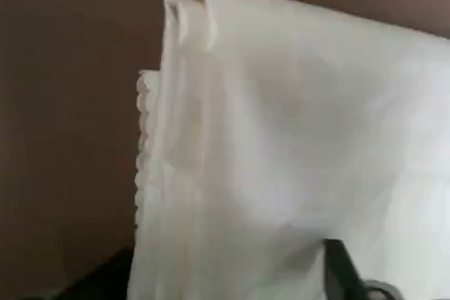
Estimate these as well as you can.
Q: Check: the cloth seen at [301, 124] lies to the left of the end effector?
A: nope
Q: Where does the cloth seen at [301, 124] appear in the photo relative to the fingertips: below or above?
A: above
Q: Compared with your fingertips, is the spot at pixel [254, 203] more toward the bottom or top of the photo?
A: top
